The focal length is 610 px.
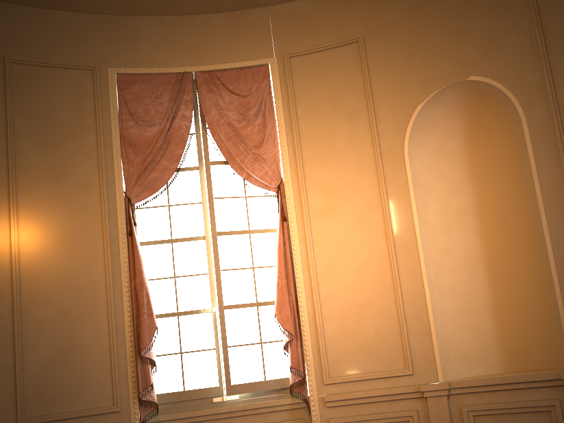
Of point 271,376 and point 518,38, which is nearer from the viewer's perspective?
point 518,38

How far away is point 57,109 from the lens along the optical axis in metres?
5.04

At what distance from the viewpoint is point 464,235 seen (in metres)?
4.90

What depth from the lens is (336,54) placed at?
17.2 feet

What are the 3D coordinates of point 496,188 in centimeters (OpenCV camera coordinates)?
(174, -18, 487)

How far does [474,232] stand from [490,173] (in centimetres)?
50

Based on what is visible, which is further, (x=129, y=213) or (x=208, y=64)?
(x=208, y=64)

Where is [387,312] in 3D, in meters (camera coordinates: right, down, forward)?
(0.82, 0.79, 4.67)

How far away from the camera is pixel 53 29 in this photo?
5200 mm

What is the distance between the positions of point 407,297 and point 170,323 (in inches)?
76.6

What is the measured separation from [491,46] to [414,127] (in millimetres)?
821

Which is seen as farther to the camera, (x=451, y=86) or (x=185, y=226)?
(x=185, y=226)

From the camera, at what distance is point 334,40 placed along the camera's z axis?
5.27 m

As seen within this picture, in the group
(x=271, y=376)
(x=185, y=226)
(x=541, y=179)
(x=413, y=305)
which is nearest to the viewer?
(x=541, y=179)

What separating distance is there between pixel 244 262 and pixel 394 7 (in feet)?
8.07

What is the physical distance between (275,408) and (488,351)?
1768 millimetres

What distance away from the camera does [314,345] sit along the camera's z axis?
4.76 metres

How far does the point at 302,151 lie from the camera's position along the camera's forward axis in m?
5.14

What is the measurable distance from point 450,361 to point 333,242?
1.31 metres

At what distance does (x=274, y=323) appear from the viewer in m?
5.04

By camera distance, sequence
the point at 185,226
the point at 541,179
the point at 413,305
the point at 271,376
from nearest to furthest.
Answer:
the point at 541,179 → the point at 413,305 → the point at 271,376 → the point at 185,226

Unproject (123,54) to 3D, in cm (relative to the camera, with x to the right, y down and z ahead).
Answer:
(-134, -133, 533)

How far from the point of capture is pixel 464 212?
4.95m
